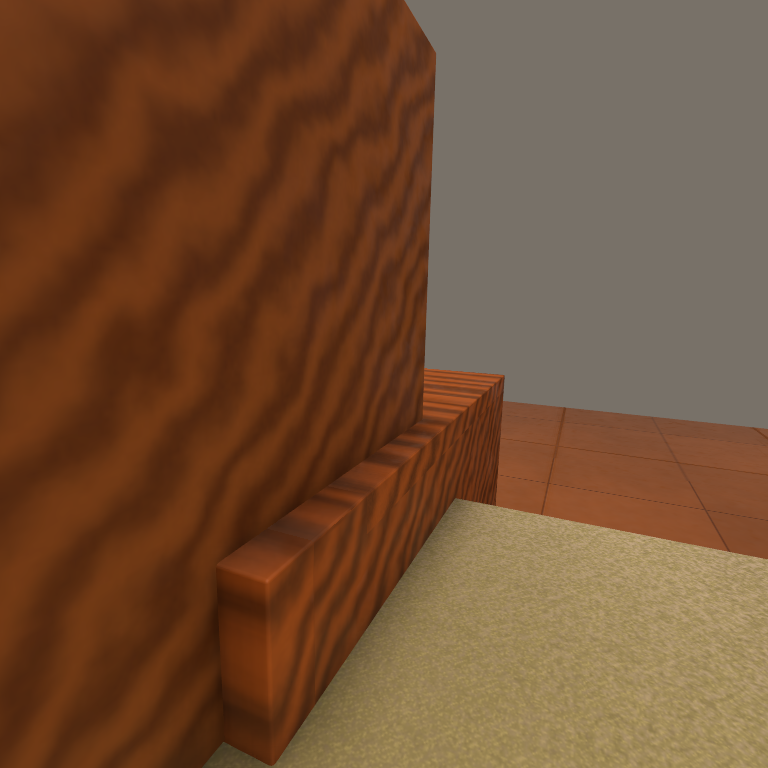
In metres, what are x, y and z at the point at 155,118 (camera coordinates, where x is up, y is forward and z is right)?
(0.096, 0.164, -0.082)

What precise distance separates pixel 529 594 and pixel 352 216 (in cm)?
31.2

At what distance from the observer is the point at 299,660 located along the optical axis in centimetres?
23.4

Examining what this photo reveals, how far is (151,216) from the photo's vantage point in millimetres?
166

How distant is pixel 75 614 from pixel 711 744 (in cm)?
30.8

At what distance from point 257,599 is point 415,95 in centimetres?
39.3

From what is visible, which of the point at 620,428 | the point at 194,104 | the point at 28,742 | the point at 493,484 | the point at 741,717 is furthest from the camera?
the point at 620,428

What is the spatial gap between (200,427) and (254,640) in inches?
4.07

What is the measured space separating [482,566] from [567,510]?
125.6cm

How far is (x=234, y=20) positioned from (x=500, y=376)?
64.8 centimetres

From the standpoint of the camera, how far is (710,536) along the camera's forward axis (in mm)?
1353

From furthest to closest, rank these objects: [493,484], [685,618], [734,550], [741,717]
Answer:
[734,550], [493,484], [685,618], [741,717]

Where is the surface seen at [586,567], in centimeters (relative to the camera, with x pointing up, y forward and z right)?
(-15.9, 39.3, 17.5)

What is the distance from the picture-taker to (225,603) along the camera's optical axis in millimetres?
215

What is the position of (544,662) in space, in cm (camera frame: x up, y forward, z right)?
(-17.7, 28.8, 10.2)

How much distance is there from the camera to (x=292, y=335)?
9.96 inches

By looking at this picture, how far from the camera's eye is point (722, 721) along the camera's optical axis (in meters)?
0.25

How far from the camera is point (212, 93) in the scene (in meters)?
0.19

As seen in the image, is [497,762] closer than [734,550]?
Yes

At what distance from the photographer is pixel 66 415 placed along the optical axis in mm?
145

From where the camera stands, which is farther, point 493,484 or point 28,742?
point 493,484

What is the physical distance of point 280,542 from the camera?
234 millimetres

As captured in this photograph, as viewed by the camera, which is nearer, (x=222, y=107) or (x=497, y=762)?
(x=222, y=107)
